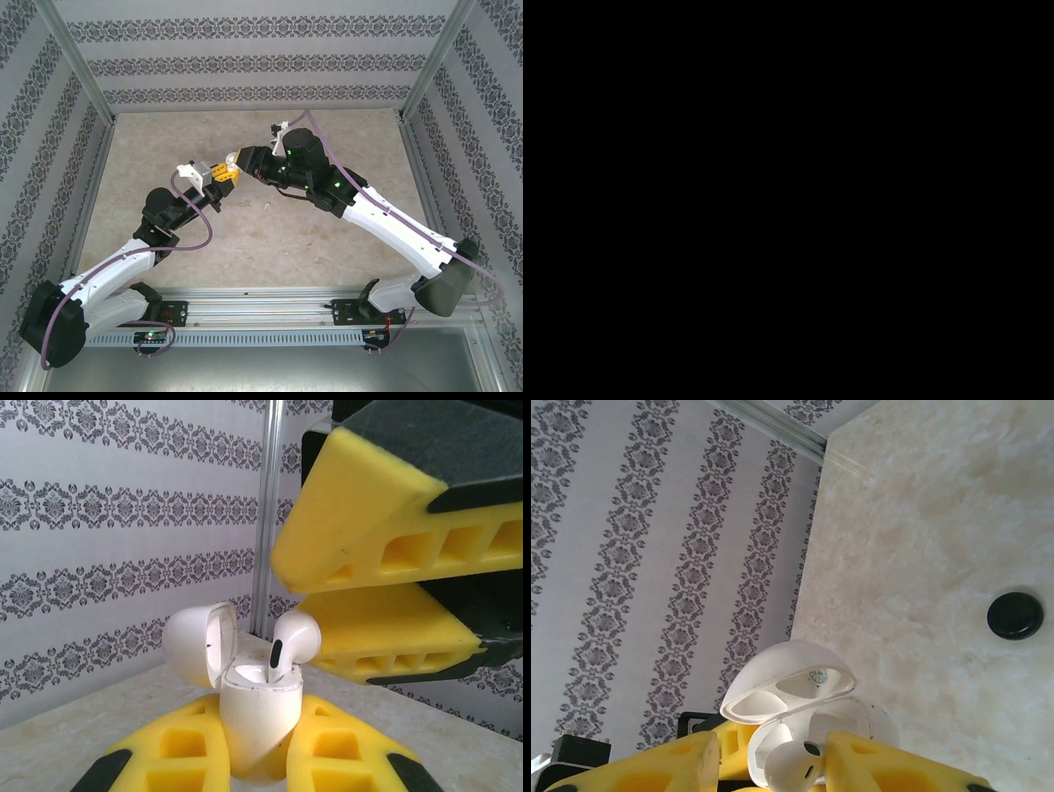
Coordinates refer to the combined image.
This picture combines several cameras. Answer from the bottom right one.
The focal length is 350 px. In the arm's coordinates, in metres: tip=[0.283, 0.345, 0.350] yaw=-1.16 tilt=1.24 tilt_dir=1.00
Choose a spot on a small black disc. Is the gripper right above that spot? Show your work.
Small black disc: at (1015, 614)
Going straight down, the gripper lands at: (789, 749)
Gap right in the picture ≈ -0.048 m, after correcting for the viewing angle (in raw pixels, the point is right of the landing spot)
Gap up in the picture ≈ 0.142 m
Picture right, in the arm's axes = (cos(yaw), sin(yaw)) = (cos(-1.16), sin(-1.16)) = (0.399, -0.917)
Picture up, in the arm's axes = (-sin(yaw), cos(yaw)) = (0.917, 0.399)
Move = gap right * picture right + gap up * picture up = -0.048 * (0.399, -0.917) + 0.142 * (0.917, 0.399) = (0.111, 0.101) m
New position = tip + move = (0.283, 0.345) + (0.111, 0.101) = (0.394, 0.446) m
Length of the move = sqrt(0.111^2 + 0.101^2) = 0.150 m
Lined up (within 0.02 m)? 0.150 >= 0.02, so no
